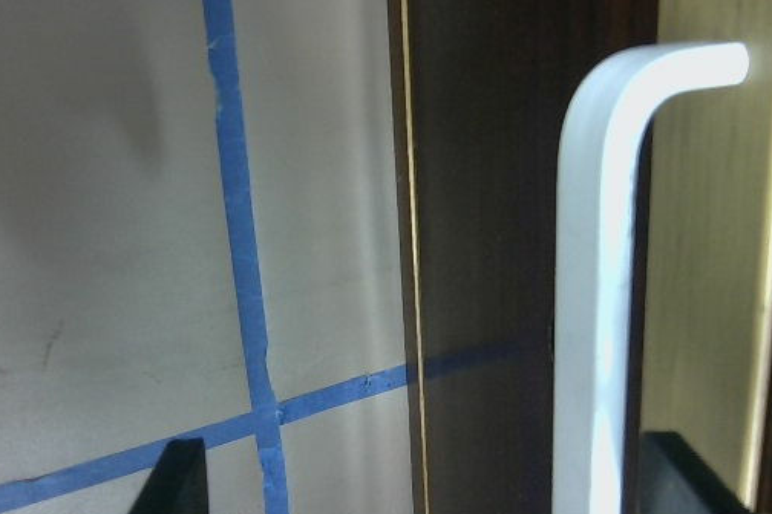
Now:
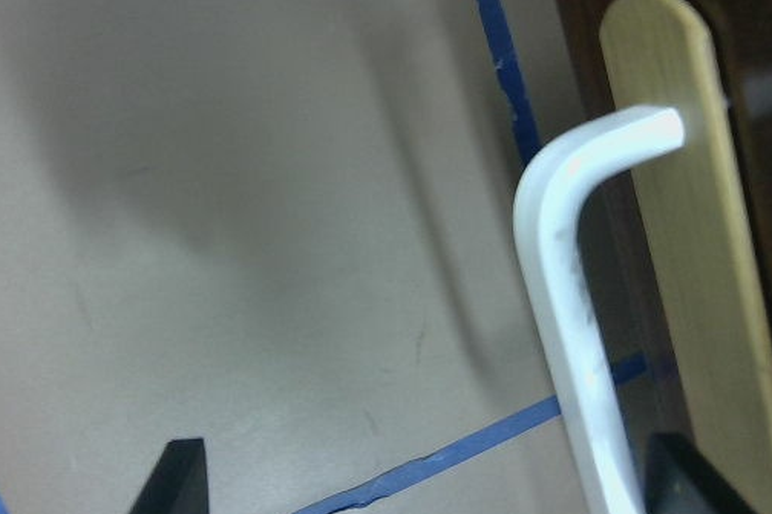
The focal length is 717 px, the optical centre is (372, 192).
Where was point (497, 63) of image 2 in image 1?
[210, 42]
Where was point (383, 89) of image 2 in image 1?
[61, 33]
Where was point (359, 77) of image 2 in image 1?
[31, 10]
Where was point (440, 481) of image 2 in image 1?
[48, 508]
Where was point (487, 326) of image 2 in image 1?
[142, 337]
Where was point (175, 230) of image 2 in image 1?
out of view
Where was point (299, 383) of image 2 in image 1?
out of view
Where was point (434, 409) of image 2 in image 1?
[56, 423]
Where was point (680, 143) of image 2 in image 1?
moved
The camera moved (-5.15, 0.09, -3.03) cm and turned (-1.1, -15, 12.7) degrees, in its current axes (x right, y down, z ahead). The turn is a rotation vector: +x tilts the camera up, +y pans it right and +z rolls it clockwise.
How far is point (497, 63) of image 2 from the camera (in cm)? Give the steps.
Match in image 1: (210, 42)
Lens distortion: small
Without the rotation = (210, 42) rotated by (1.1, 15, -12.7) degrees = (369, 50)
Parallax in x = 369 - 497 = -128 px
Pixels from centre = 369 - 372 = -3 px
Depth = (focal length * move right - pixels from centre * move ahead) / parallax = (717 * (-5.15) - (-3) * (-3.03)) / (-128) = (-3692.55 - 9.09) / (-128) = -3701.64 / (-128) = 28.9 cm
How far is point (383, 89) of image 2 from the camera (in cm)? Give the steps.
Match in image 1: (61, 33)
Lens distortion: small
Without the rotation = (61, 33) rotated by (1.1, 15, -12.7) degrees = (238, 79)
Parallax in x = 238 - 383 = -145 px
Pixels from centre = 238 - 372 = -134 px
Depth = (focal length * move right - pixels from centre * move ahead) / parallax = (717 * (-5.15) - (-134) * (-3.03)) / (-145) = (-3692.55 - 406.02) / (-145) = -4098.57 / (-145) = 28.3 cm
